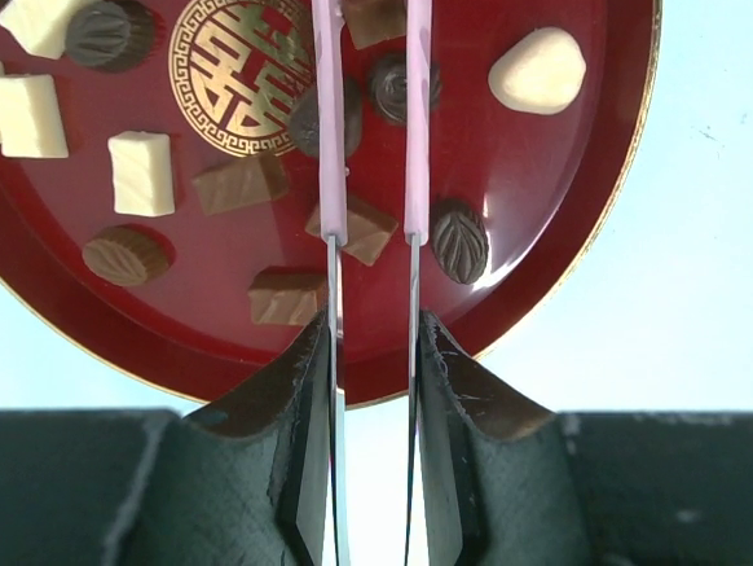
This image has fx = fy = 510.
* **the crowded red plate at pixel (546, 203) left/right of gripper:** right
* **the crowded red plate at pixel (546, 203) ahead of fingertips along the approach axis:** 0.071 m
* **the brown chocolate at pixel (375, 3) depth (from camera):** 0.183 m
